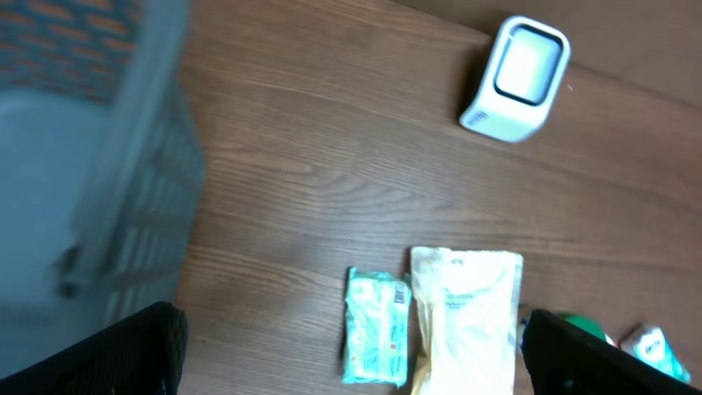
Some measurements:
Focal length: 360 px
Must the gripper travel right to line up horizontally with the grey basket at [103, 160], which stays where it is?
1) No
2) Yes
1
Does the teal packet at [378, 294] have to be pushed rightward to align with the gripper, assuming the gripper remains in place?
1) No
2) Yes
1
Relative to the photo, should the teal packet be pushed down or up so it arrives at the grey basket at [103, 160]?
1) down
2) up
2
